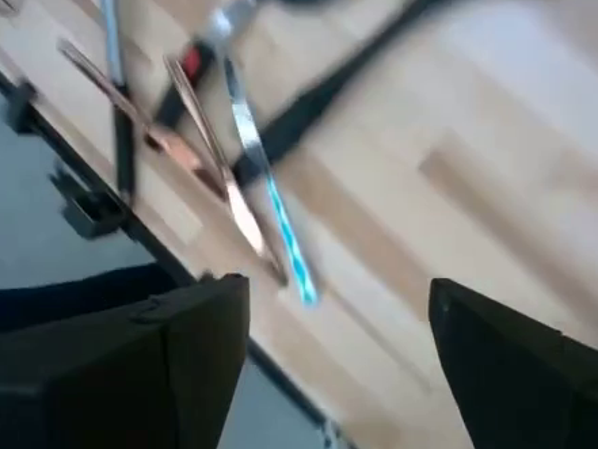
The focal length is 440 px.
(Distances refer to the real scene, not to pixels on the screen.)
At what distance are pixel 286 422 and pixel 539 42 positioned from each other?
4.542ft

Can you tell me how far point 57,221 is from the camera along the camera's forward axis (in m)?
1.719

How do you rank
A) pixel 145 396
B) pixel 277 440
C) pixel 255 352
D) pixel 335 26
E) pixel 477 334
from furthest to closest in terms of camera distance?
pixel 277 440
pixel 255 352
pixel 335 26
pixel 477 334
pixel 145 396

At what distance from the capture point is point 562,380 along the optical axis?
62mm

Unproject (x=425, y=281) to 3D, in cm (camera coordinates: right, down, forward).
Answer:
(10.6, 4.8, 36.9)

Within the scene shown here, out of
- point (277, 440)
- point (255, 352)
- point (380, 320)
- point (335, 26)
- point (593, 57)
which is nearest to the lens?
point (593, 57)

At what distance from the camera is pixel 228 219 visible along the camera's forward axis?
0.430 meters

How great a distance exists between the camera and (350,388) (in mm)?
417

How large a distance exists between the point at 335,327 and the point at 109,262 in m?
1.443

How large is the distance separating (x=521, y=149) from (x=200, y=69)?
0.883 ft

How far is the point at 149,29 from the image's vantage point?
421 millimetres

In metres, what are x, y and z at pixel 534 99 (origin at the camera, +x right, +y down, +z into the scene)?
(0.169, -0.089, 0.312)

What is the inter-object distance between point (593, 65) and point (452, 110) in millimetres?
94

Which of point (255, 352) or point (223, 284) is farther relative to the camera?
point (255, 352)

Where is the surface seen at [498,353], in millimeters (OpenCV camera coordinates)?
(35, 23, 77)

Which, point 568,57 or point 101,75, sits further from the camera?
point 101,75

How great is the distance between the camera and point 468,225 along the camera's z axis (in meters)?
0.347

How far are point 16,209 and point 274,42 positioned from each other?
71.81 inches

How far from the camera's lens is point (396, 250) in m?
0.373

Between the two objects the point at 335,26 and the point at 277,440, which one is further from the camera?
the point at 277,440

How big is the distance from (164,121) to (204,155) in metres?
0.047

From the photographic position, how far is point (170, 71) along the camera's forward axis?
38.9 centimetres

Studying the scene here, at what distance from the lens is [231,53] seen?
0.394 metres
